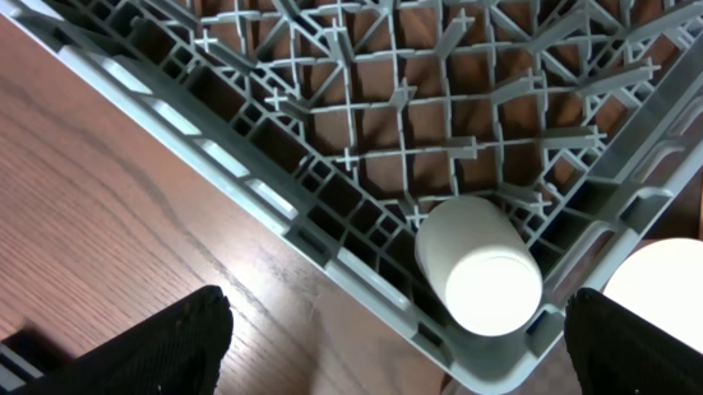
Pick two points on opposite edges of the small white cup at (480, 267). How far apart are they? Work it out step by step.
Physical span ≈ 9.9 cm
Edge pixels: (439, 206), (519, 326)
Span in pixels = √((519 − 439)² + (326 − 206)²) = 144 px
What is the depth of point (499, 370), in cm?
24.9
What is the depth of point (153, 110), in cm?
24.2
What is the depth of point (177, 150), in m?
0.231
